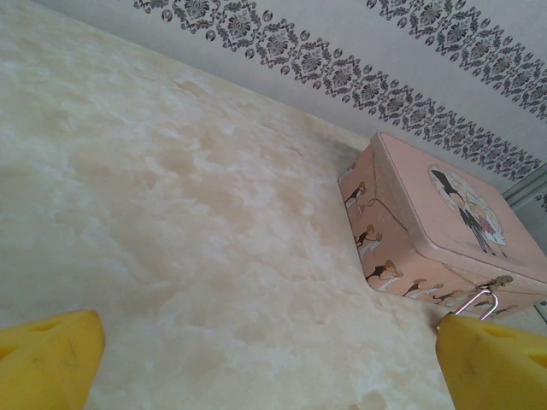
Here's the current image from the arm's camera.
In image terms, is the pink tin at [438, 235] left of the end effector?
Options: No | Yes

No

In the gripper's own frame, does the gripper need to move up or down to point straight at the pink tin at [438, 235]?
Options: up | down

down

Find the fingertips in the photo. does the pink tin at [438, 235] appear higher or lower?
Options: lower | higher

higher

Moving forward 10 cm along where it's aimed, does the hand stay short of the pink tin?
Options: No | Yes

Yes

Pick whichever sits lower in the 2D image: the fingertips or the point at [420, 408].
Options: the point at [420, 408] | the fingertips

the point at [420, 408]

